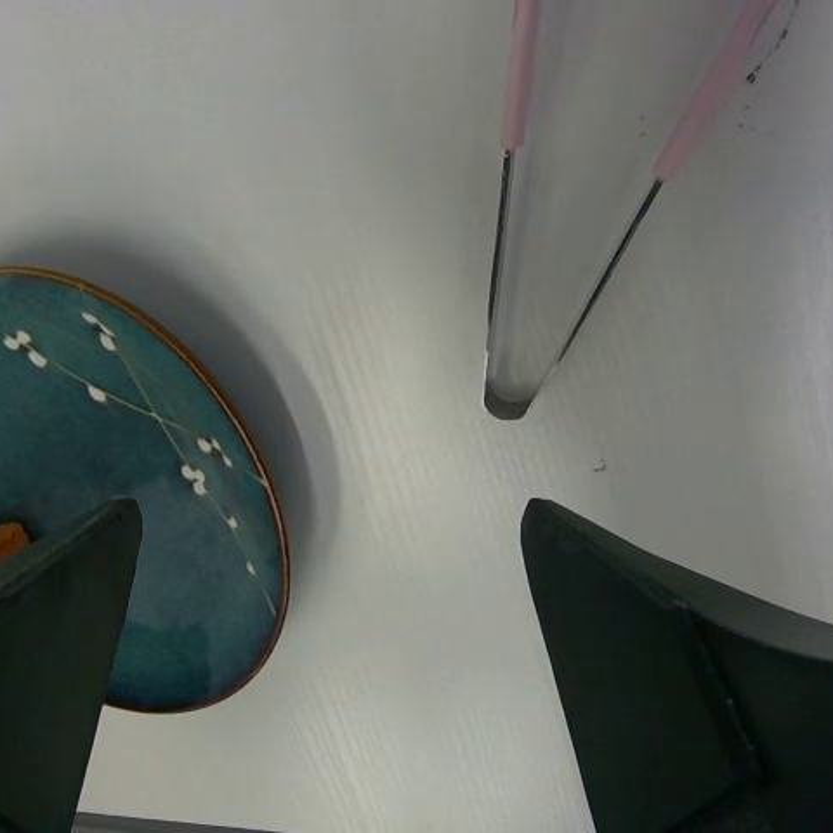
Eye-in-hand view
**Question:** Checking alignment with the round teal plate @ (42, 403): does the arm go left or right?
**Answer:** I'd say left.

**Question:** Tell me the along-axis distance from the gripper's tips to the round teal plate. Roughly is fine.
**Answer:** I'd say 121 mm.

